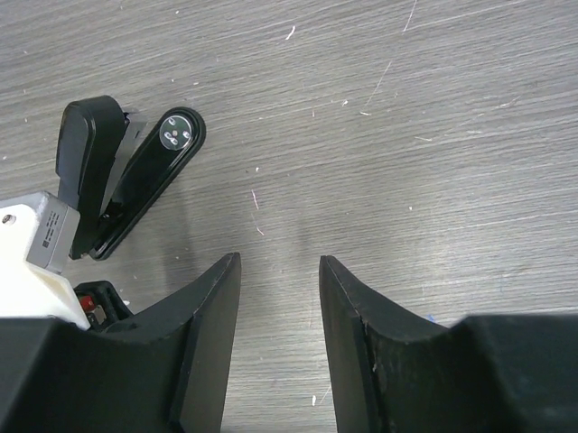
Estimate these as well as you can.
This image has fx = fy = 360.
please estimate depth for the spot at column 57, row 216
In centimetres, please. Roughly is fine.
19 centimetres
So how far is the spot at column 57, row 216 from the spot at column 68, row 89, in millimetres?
196 millimetres
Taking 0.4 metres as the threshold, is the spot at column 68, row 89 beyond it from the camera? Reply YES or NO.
NO
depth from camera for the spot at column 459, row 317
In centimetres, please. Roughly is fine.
27 centimetres
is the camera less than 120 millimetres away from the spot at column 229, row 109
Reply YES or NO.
NO
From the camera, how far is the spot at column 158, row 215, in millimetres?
309 millimetres
